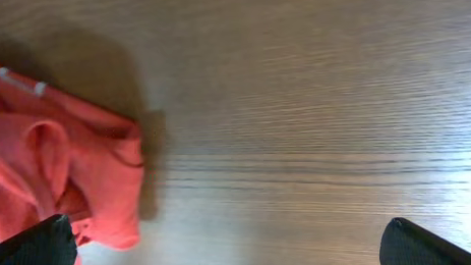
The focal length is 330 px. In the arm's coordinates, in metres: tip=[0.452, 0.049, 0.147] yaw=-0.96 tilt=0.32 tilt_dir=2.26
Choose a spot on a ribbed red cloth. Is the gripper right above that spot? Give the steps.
Ribbed red cloth: at (31, 155)
Spot straight below the gripper: (301, 69)
Error right in the picture ≈ -0.207 m
Error up in the picture ≈ -0.081 m
Picture right, in the arm's axes = (cos(yaw), sin(yaw)) = (cos(-0.96), sin(-0.96)) = (0.574, -0.819)
Picture up, in the arm's axes = (-sin(yaw), cos(yaw)) = (0.819, 0.574)
Move = error right · picture right + error up · picture up = -0.207 · (0.574, -0.819) + (-0.081) · (0.819, 0.574) = (-0.185, 0.123) m
New position = tip + move = (0.452, 0.049) + (-0.185, 0.123) = (0.267, 0.172) m
Length of the move = √((-0.185)² + 0.123²) = 0.222 m
Lined up (within 0.02 m)? 0.222 ≥ 0.02, so no
